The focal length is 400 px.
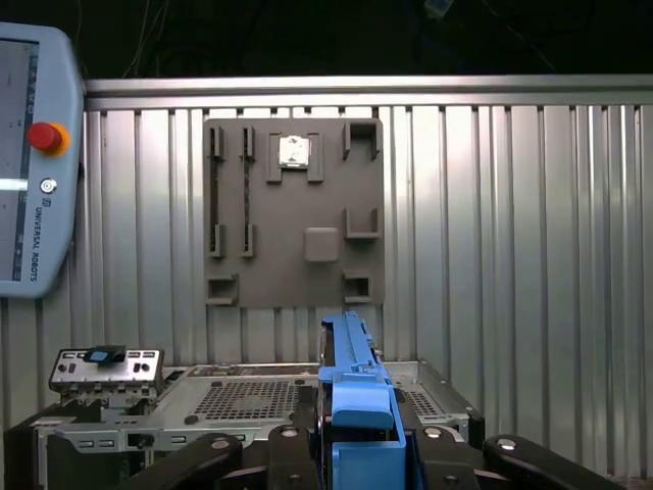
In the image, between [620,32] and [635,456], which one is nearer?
[635,456]

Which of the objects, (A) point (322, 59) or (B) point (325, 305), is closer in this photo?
(B) point (325, 305)

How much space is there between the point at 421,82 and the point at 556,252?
0.260 m

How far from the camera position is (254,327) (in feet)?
1.548

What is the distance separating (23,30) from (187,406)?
432 mm

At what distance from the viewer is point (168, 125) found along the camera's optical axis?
1.540 ft

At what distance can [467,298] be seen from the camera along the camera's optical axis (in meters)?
0.479

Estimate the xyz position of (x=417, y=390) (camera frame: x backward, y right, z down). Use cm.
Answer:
(-40.9, 9.3, 14.2)

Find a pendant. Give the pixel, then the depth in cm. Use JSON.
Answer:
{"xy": [26, 164], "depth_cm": 43.2}

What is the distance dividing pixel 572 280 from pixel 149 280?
0.504m

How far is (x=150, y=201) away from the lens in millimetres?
469

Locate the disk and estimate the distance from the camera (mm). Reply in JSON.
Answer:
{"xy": [352, 379], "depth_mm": 141}

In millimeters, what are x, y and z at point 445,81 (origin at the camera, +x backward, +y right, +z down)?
(-476, 141, -201)

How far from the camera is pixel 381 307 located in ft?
1.571

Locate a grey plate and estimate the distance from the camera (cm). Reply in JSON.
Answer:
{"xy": [297, 214], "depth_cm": 46.5}

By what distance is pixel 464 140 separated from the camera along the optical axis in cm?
47.8

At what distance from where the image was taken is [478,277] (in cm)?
47.9

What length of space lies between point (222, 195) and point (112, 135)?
15.0 centimetres

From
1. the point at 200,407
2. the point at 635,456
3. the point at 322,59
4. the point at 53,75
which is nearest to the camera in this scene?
the point at 200,407

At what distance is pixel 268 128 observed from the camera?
18.16 inches
